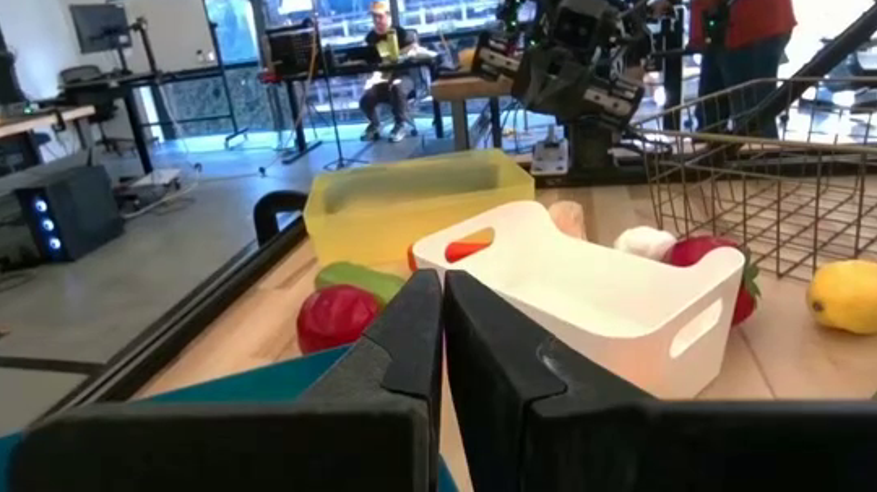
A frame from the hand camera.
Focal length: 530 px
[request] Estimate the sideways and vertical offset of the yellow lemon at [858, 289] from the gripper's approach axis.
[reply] right 0.281 meters, then down 0.106 meters
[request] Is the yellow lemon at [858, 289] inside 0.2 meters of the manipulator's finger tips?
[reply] no
